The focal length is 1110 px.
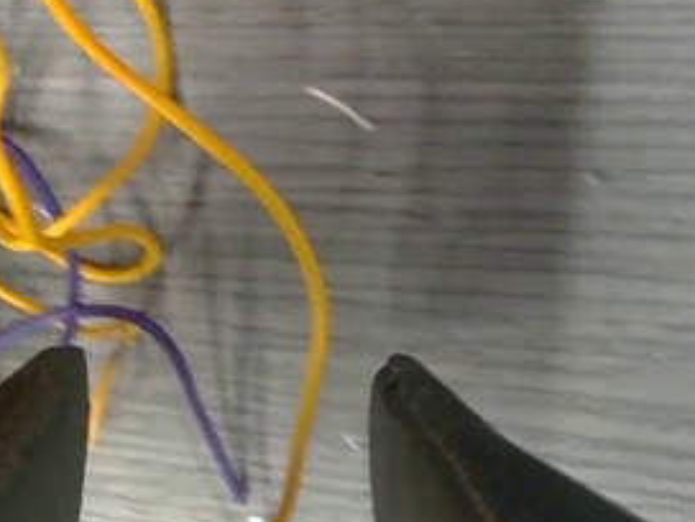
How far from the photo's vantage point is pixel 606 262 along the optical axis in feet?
0.487

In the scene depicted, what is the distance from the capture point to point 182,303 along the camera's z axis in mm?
164

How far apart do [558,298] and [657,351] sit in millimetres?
15

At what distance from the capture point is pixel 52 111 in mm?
156

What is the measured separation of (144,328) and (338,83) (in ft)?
0.162

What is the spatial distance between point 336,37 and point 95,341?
6.2cm

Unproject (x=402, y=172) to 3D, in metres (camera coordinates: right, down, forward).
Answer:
(0.007, -0.012, 0.149)

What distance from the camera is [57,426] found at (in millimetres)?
124

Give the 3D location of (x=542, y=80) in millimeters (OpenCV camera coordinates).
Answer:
(24, -23, 141)

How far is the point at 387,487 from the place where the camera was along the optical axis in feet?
0.442

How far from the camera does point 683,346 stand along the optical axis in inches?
5.94

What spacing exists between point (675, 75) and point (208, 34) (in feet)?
0.196

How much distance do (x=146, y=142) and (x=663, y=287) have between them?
72 millimetres

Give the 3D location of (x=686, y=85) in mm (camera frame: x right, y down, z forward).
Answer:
(41, -21, 137)

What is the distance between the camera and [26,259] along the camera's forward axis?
167 millimetres

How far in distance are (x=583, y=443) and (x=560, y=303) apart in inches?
0.87

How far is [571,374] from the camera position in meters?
0.156

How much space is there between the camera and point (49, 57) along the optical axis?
0.153 m
